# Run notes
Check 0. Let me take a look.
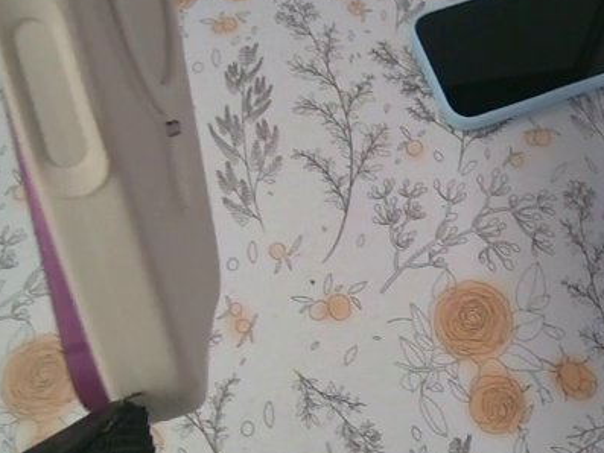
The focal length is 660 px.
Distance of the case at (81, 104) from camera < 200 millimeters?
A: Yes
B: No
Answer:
A
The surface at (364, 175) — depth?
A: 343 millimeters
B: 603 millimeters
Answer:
A
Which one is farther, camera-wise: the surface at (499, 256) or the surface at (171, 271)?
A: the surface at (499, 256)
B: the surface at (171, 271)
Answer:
A
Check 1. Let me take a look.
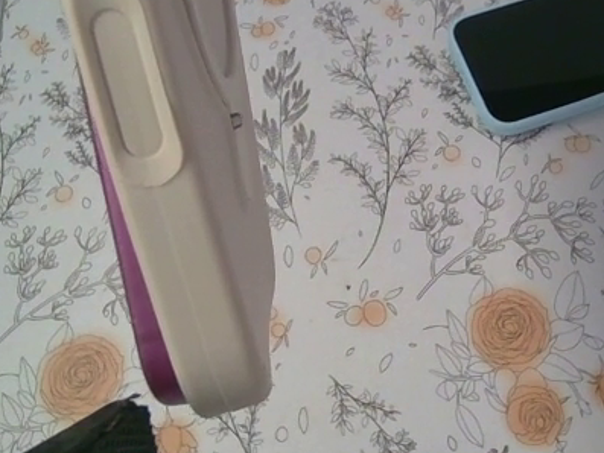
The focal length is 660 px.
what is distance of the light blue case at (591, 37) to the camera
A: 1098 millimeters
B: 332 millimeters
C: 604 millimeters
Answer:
B
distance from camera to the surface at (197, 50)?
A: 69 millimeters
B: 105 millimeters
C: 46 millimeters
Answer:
B
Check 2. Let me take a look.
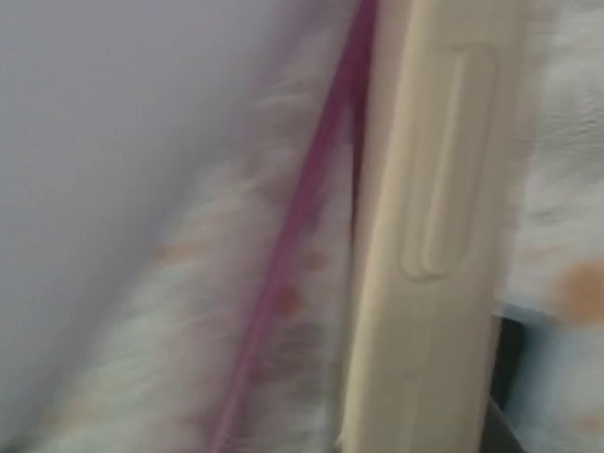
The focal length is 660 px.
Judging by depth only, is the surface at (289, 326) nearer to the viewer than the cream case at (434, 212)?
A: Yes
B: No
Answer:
B
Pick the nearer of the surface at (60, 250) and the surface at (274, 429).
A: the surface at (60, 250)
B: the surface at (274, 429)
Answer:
B
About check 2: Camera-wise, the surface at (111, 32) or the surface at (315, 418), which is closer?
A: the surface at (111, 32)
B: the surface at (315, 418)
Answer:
B
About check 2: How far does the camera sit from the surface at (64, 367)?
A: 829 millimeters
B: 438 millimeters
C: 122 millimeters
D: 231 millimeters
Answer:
A
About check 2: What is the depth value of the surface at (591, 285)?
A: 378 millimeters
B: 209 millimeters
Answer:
A
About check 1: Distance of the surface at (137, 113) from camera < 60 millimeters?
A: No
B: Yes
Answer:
A
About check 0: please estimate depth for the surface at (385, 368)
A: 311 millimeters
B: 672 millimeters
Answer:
A
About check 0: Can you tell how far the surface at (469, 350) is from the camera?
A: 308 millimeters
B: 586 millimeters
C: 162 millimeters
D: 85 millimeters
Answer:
A
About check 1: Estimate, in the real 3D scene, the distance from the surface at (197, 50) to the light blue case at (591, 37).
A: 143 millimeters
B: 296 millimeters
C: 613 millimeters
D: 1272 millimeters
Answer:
B
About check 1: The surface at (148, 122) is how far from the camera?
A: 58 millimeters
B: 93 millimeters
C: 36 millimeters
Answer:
B
